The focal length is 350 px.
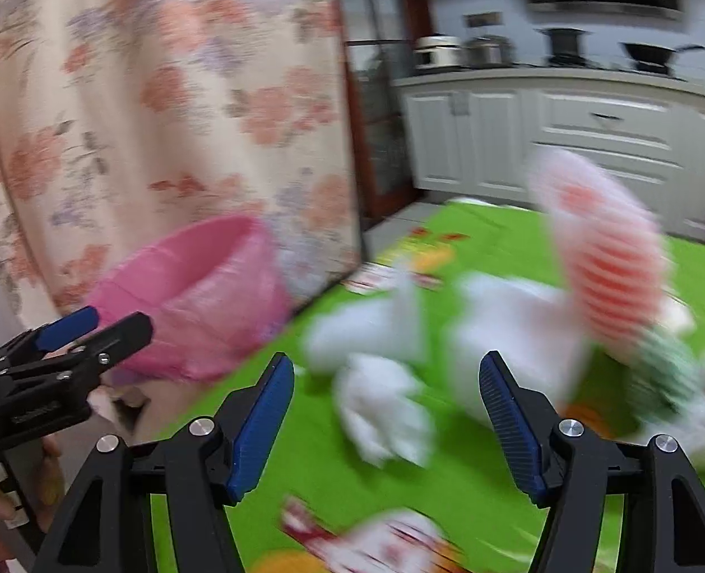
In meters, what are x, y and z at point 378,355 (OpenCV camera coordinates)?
(0.017, 0.046, 0.226)

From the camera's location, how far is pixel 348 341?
235mm

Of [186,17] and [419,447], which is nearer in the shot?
[419,447]

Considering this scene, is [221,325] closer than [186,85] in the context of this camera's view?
Yes

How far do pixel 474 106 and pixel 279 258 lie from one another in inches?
56.27

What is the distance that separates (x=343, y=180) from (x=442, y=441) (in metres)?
0.608

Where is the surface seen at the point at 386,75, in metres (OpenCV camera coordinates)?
(0.194, -1.346, 1.915)

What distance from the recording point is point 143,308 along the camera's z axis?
0.416 metres

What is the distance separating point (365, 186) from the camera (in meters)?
1.999

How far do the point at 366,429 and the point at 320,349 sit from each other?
7.7 cm

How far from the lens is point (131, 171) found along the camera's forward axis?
43.4 cm

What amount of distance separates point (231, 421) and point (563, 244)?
154 millimetres

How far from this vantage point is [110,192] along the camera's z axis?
0.418 metres

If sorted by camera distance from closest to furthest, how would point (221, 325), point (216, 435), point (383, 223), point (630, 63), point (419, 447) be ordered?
point (216, 435) → point (419, 447) → point (221, 325) → point (630, 63) → point (383, 223)

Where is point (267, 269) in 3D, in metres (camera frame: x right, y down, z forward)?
(-0.086, -0.017, 0.340)

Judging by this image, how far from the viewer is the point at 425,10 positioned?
1768 millimetres

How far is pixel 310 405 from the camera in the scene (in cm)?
24.1

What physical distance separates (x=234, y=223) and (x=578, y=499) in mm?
446

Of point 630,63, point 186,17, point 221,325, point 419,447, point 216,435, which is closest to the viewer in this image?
point 216,435

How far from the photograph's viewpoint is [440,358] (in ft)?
0.804

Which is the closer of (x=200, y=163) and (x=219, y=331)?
(x=219, y=331)

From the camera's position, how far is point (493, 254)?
341 millimetres

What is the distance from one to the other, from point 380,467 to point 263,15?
0.682 meters
